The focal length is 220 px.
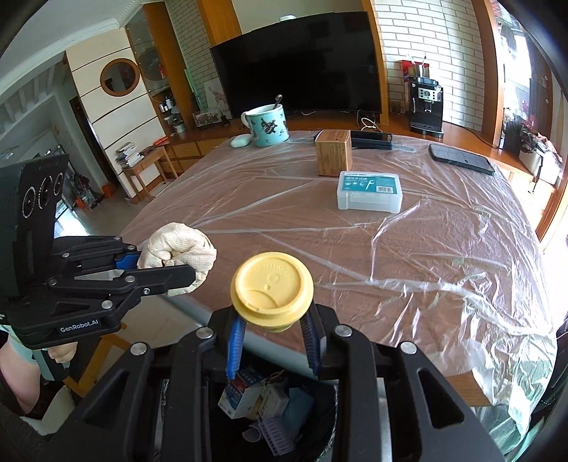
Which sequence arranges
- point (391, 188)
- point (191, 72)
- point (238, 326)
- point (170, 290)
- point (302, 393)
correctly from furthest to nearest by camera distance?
point (191, 72) > point (302, 393) > point (391, 188) > point (170, 290) > point (238, 326)

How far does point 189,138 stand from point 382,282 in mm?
2350

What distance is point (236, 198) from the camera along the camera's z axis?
331 millimetres

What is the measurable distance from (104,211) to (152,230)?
331.9cm

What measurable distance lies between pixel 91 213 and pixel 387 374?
431.4 centimetres

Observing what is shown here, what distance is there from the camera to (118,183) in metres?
2.854

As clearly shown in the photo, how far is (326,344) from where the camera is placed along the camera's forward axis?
0.075 meters

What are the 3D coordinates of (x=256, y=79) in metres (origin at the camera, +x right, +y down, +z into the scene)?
(-0.123, -1.211, 1.335)

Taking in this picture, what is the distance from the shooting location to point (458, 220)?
199mm

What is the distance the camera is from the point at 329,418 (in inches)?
7.62

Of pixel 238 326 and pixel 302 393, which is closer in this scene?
pixel 238 326

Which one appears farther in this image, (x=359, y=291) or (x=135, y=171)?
(x=135, y=171)

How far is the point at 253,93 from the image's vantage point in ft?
4.723

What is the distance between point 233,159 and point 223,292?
0.324 meters

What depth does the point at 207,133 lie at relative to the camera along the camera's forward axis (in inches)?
76.08

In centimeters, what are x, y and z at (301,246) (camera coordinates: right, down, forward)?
(3.1, 0.7, 23.4)

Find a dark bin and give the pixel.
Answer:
(330, 432)

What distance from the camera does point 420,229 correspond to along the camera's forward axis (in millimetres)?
208

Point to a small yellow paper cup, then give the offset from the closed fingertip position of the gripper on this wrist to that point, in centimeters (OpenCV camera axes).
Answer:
(272, 290), offset (-0.2, -1.5, -3.9)
